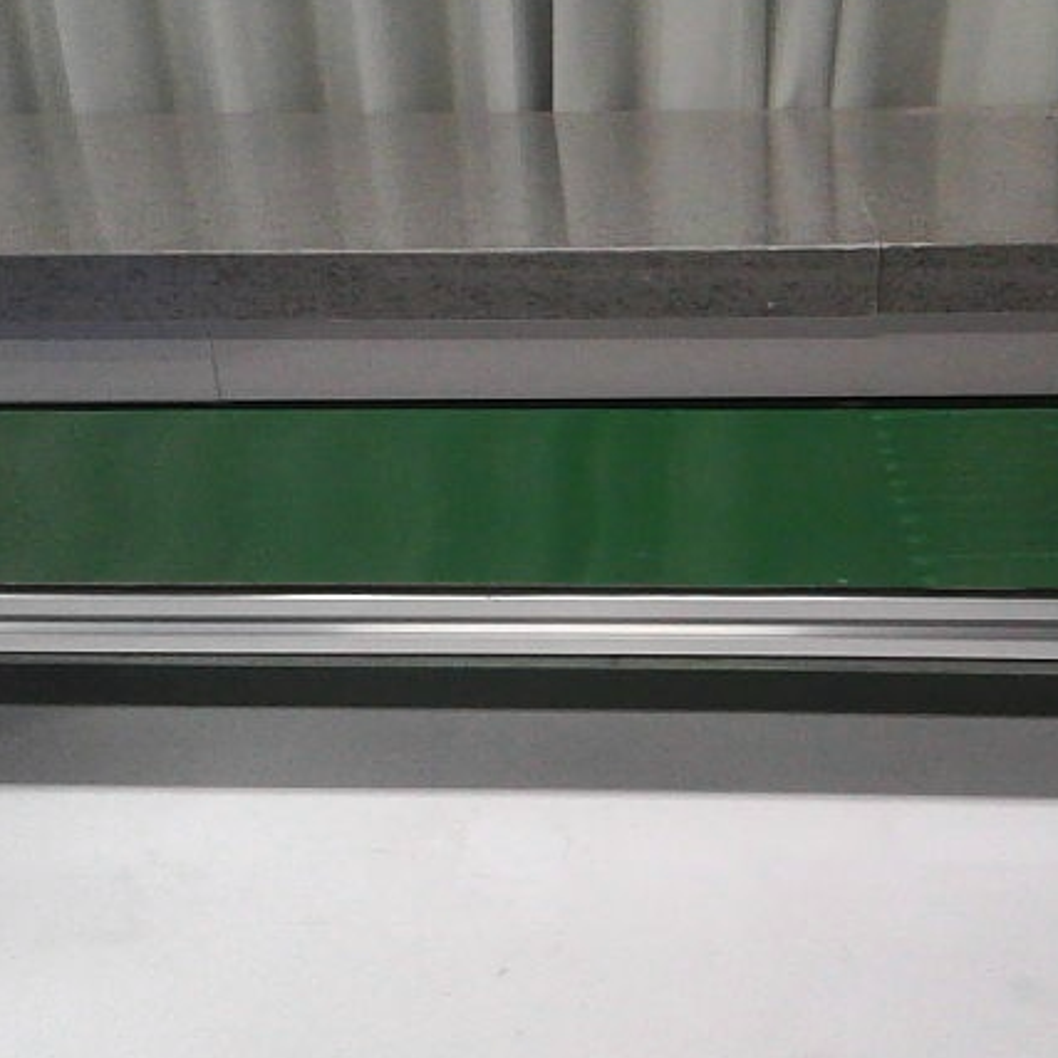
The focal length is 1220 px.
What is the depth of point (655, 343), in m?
0.69
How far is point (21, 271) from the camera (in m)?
0.66
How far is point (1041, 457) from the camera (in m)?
0.44
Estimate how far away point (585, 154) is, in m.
1.25
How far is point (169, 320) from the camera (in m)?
0.69
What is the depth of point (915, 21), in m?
1.23
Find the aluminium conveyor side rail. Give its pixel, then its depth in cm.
(521, 628), 36.7 cm
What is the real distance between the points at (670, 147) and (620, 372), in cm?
62.5
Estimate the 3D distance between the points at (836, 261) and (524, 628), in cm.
34.6
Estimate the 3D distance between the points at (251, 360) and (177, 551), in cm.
34.2
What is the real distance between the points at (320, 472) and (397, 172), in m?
0.91
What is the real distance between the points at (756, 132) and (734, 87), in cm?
5.0
